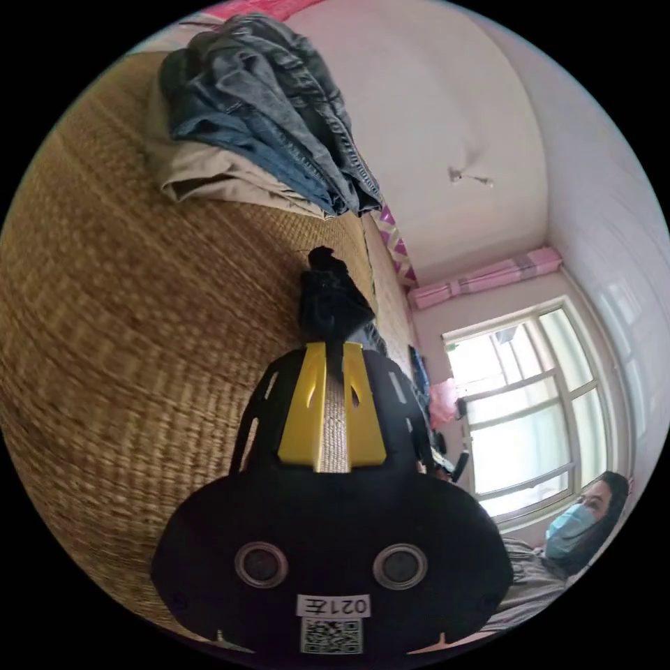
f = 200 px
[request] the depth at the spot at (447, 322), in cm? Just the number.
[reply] 229.6
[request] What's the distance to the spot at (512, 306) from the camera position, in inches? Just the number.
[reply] 75.0
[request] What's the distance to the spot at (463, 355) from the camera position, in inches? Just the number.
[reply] 85.2
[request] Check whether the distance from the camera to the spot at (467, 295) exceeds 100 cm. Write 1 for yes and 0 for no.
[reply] 1
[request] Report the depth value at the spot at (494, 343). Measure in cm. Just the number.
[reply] 204.0
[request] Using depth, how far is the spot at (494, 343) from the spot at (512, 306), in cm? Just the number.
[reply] 54.5
